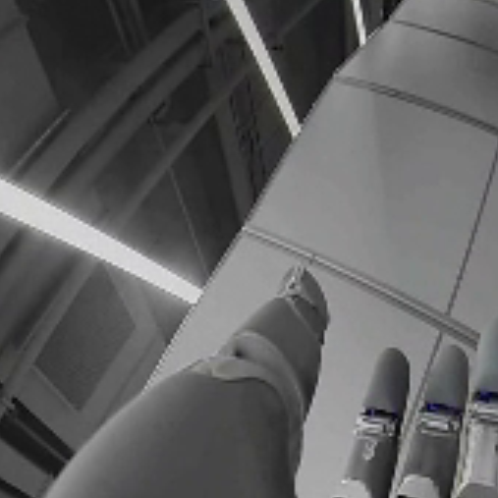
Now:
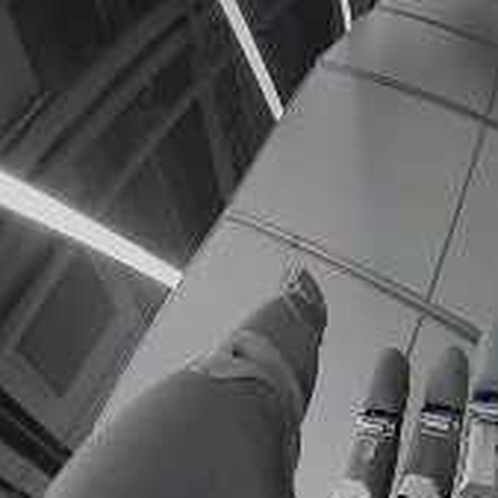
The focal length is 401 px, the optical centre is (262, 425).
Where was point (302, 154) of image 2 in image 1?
[319, 170]
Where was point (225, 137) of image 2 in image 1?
[242, 153]
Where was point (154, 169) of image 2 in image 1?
[172, 184]
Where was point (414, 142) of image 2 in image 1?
[431, 157]
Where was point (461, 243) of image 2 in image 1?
[479, 258]
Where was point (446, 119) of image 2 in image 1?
[463, 132]
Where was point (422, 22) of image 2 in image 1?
[437, 34]
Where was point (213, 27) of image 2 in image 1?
[229, 43]
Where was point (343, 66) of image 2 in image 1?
[358, 80]
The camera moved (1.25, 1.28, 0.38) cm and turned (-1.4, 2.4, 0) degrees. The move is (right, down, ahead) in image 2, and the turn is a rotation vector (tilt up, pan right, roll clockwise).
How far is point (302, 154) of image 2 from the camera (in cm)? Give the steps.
Match in image 1: (319, 170)
Lens distortion: too large to triangulate
Depth by eye ≈ 156.5 cm
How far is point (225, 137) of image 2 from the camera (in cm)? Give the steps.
Match in image 1: (242, 153)
Lens distortion: too large to triangulate
Depth by eye ≈ 288.6 cm
